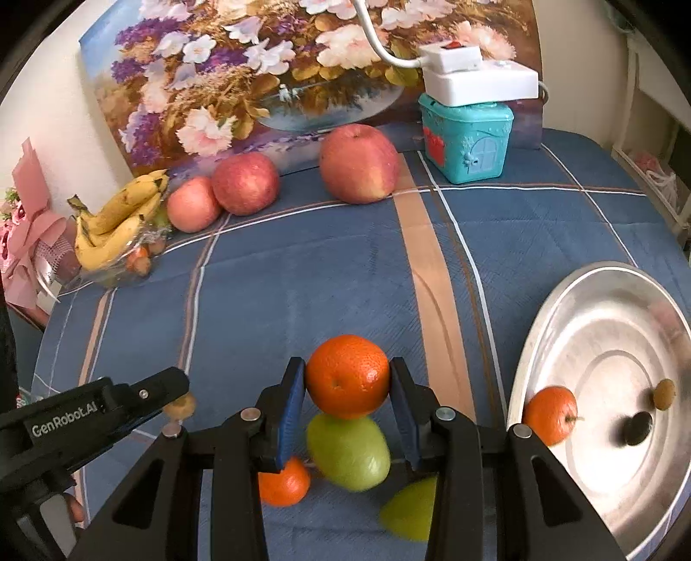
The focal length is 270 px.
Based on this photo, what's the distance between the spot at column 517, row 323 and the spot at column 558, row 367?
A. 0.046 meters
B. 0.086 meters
A
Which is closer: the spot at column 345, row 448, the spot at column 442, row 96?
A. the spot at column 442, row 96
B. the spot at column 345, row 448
B
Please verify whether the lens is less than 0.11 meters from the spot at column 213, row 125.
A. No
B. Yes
A
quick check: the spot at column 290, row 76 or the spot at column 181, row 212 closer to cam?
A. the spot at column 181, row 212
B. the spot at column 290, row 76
B
